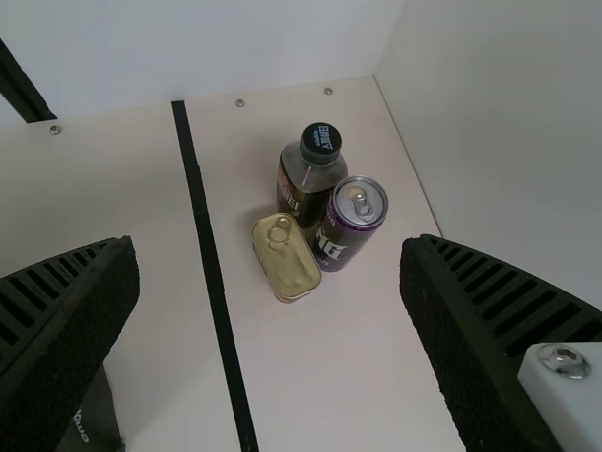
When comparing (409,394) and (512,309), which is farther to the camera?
(409,394)

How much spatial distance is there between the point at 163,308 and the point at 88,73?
12.09 inches

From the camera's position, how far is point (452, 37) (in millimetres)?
440

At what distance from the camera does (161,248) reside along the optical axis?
1.569 feet

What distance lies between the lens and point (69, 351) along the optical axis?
0.254 feet

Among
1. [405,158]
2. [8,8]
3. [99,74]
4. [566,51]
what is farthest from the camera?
[405,158]

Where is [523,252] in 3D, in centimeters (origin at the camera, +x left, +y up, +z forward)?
(-23.7, -2.8, 41.2)

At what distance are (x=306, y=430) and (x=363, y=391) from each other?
7.7 cm

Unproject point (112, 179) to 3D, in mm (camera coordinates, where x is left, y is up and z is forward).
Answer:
(248, 61, 504)

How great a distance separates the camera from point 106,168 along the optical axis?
20.02 inches

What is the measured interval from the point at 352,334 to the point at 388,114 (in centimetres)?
34.2

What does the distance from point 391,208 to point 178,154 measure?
11.98 inches

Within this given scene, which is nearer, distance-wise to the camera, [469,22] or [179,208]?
[469,22]

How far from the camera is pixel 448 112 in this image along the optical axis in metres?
0.476

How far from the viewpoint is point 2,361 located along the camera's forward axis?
0.215ft

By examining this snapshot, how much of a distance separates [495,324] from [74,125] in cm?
59.3

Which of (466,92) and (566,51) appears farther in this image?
(466,92)

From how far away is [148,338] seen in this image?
43.8cm

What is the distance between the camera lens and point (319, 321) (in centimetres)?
47.0

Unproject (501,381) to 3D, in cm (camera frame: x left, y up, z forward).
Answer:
(-3.3, -2.6, 6.4)

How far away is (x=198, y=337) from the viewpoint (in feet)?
1.460

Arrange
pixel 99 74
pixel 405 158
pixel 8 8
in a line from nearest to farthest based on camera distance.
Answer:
pixel 8 8, pixel 99 74, pixel 405 158

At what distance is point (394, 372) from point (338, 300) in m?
0.106
